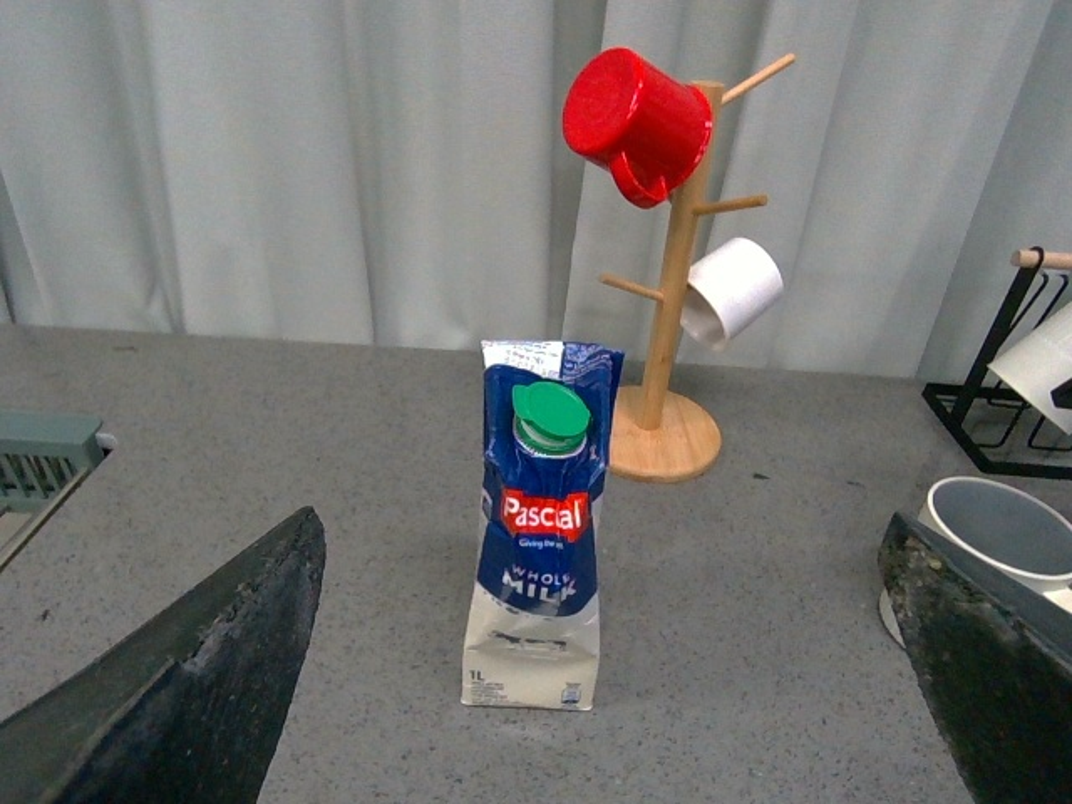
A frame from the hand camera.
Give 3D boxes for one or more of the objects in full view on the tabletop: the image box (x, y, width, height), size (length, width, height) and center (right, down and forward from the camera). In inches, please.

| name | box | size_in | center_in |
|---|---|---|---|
| blue milk carton | [462, 342, 161, 368] | [2.9, 2.7, 8.0] | [0.0, 3.2, 13.1] |

